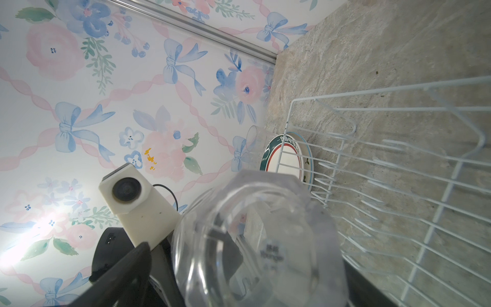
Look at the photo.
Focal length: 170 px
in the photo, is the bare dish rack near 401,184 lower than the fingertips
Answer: no
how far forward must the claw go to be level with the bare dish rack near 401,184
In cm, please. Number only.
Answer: 14
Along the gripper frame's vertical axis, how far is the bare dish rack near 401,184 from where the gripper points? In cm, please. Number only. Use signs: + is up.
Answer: -7
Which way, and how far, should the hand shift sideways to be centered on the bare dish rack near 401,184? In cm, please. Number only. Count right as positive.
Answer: +25
